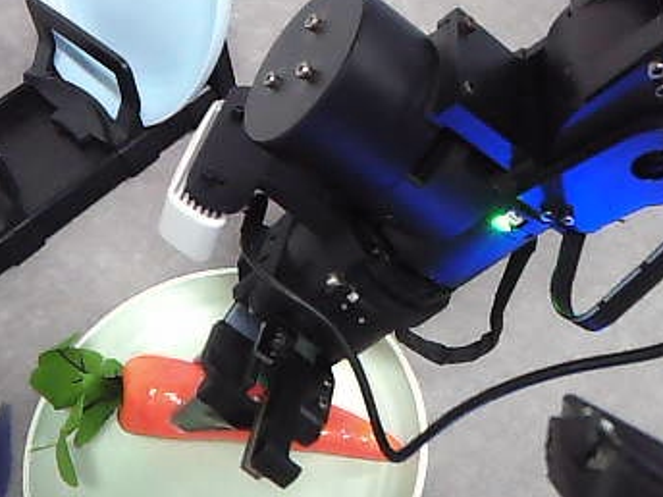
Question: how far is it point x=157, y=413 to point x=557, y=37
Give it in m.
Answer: Straight line: 0.268m.

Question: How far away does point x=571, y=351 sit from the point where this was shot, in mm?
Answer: I'd say 471mm.

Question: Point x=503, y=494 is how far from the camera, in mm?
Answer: It's about 429mm away.

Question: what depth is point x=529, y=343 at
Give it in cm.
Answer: Roughly 47.5cm from the viewpoint.

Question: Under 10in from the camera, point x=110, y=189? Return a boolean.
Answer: False

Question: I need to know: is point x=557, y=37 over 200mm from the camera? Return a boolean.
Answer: True

